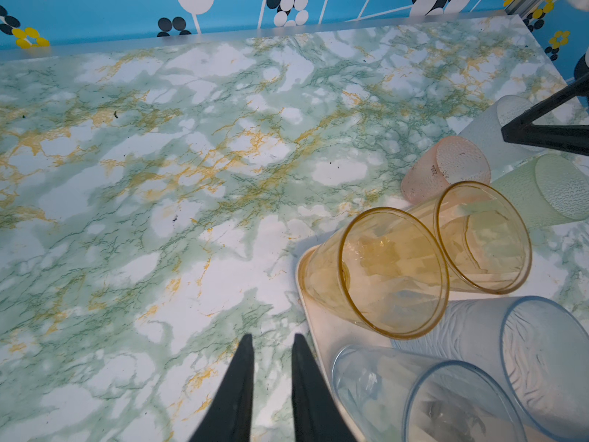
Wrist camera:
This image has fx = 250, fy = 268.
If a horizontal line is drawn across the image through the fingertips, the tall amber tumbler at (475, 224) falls above it.
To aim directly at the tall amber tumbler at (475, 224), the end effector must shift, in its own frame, down.
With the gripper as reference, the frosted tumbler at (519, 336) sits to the right.
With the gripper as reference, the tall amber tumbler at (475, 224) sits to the right.
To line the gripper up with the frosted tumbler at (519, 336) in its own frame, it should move 0.222 metres right and 0.111 metres down.
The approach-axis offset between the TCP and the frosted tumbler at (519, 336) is 0.083 metres.
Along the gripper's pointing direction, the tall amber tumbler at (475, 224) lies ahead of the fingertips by 0.134 metres.
